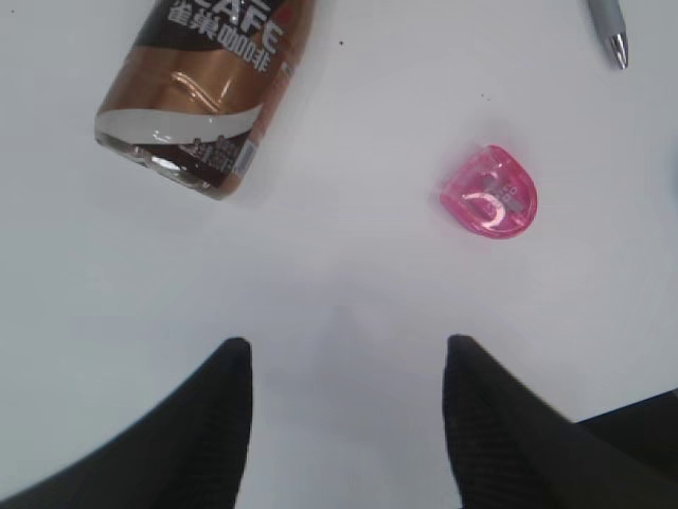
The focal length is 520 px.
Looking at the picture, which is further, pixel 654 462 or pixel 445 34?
pixel 654 462

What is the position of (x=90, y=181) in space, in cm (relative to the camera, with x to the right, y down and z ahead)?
(-11.3, -2.5, 23.8)

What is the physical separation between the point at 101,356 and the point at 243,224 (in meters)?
0.091

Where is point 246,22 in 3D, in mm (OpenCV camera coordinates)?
(-33, -75, 183)

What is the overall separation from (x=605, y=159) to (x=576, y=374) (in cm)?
11.1

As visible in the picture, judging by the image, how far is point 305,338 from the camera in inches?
10.09

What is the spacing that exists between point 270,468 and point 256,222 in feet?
0.405

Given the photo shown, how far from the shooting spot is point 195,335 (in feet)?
0.822

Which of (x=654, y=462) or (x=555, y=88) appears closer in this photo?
(x=555, y=88)

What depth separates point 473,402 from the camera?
0.318ft

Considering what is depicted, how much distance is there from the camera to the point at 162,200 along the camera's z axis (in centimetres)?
24.2

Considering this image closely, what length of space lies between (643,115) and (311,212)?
17.1 cm

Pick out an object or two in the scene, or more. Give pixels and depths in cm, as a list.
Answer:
- pink pencil sharpener (488,193): 24.2 cm

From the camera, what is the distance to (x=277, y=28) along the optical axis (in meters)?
0.190

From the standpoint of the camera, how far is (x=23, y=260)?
0.239m

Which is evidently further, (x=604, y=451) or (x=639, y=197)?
(x=639, y=197)

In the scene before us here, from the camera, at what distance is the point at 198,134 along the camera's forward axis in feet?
0.597

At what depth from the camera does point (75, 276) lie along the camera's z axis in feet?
0.794
